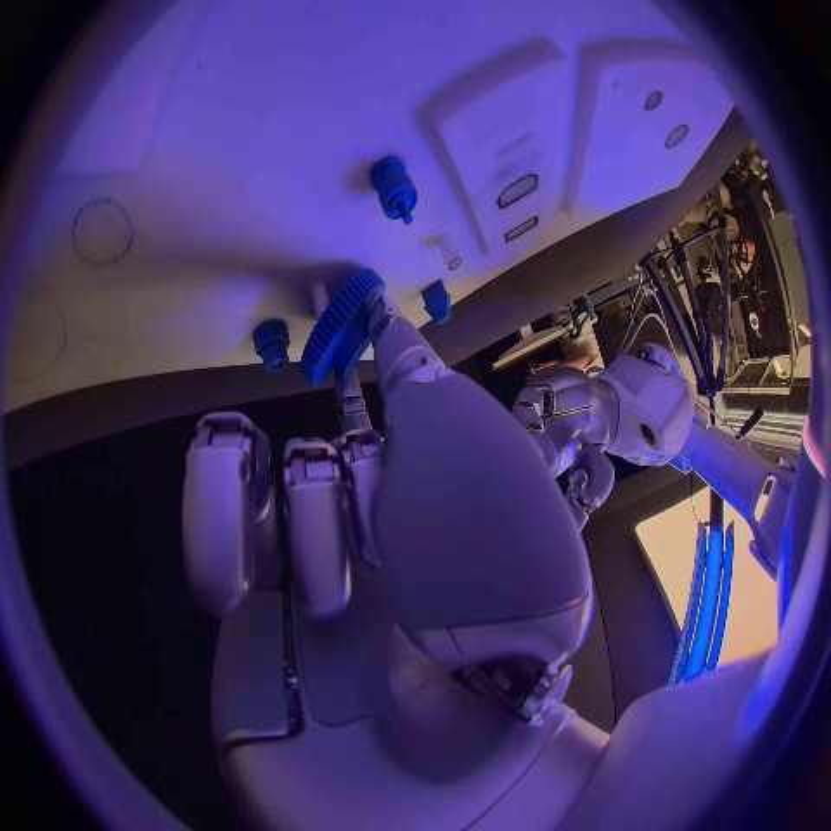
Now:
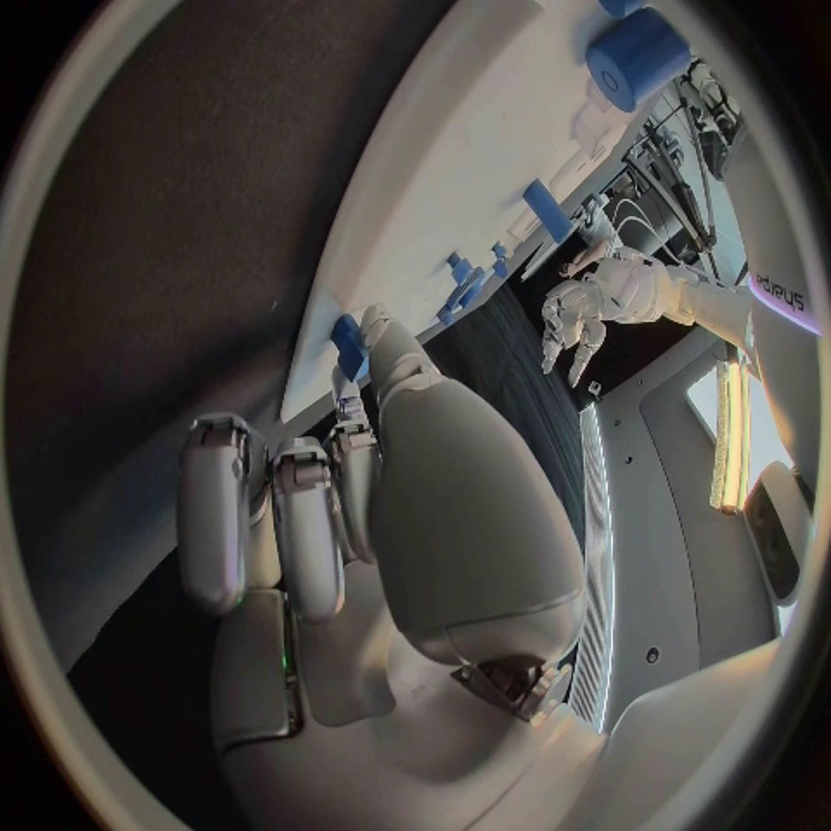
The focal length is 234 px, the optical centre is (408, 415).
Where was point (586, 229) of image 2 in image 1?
[569, 340]
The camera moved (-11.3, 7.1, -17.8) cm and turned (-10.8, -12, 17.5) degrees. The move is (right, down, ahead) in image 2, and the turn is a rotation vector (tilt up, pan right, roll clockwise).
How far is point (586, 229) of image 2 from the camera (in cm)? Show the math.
Same point in image 1: (569, 340)
Lens distortion: too large to triangulate
Depth by eye ≈ 115.1 cm
